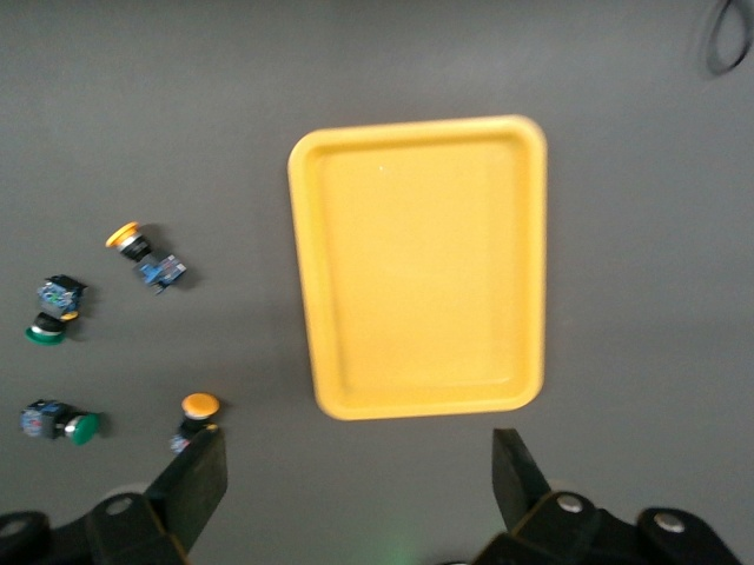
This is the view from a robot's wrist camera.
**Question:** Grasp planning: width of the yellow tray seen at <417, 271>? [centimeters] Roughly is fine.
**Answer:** 27 cm

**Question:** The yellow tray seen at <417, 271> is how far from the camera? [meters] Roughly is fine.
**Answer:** 0.53 m

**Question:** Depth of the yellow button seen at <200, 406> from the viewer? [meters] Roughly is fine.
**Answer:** 0.56 m

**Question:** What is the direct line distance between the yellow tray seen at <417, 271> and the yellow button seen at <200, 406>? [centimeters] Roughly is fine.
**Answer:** 32 cm

